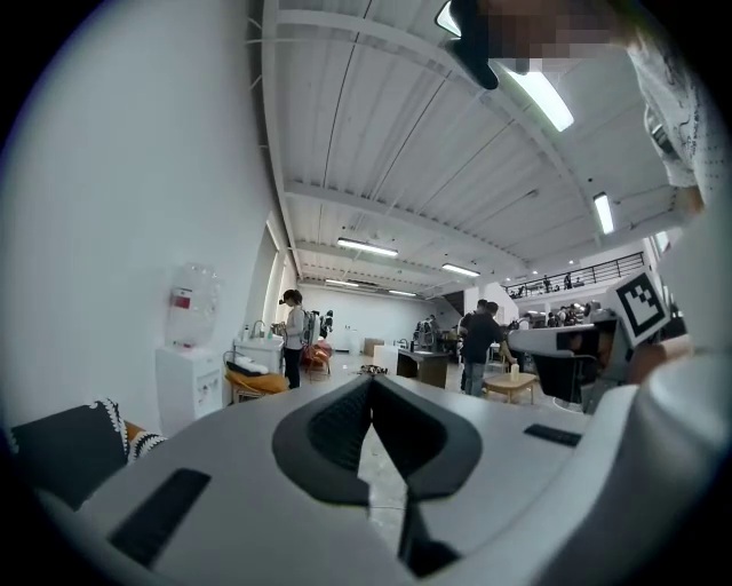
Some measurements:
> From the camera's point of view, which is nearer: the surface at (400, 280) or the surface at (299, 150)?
The surface at (299, 150).
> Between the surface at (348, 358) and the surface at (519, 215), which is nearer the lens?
The surface at (519, 215).
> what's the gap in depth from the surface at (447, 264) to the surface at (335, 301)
1.3 m.
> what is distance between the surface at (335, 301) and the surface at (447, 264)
3.2 m.
